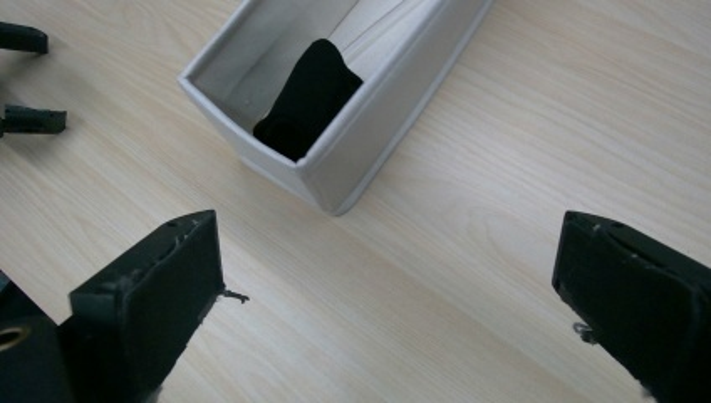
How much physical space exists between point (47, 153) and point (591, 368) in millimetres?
471

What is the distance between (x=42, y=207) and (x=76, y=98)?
0.353 ft

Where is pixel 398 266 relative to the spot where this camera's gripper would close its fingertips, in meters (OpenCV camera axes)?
(0.024, 0.039, 0.159)

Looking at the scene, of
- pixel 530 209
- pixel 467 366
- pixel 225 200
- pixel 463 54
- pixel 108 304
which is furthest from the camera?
pixel 463 54

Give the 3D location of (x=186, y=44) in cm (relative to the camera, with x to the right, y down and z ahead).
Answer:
(-16.0, -15.2, 34.7)

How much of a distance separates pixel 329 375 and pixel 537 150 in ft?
0.763

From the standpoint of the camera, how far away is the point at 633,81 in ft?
0.979

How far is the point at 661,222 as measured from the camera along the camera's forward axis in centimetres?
26.5

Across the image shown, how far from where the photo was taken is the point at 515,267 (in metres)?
0.264

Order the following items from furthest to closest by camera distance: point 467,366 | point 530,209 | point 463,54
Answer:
point 463,54, point 530,209, point 467,366

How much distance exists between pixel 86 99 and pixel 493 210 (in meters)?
0.379

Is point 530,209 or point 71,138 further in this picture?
point 71,138

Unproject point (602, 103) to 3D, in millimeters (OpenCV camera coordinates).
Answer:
(203, -81, 295)

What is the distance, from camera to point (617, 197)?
272 mm

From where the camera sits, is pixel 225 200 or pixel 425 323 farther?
pixel 225 200

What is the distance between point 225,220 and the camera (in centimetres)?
29.3

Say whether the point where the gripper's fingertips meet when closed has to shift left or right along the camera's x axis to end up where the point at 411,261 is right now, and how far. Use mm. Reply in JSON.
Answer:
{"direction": "right", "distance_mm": 34}

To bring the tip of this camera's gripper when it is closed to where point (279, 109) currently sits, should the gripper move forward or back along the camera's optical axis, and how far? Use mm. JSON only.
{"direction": "forward", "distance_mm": 133}

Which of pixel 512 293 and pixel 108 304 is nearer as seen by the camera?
pixel 108 304

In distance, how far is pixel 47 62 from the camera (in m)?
0.357

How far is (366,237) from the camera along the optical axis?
280mm

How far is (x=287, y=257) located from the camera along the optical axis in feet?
0.919

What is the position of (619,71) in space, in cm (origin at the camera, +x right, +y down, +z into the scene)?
(22.2, -11.0, 30.2)

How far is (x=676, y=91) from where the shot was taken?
0.961 feet

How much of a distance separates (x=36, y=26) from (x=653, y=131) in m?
0.582

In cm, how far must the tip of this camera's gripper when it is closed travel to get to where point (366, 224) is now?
17.1

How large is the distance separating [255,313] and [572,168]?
267 millimetres
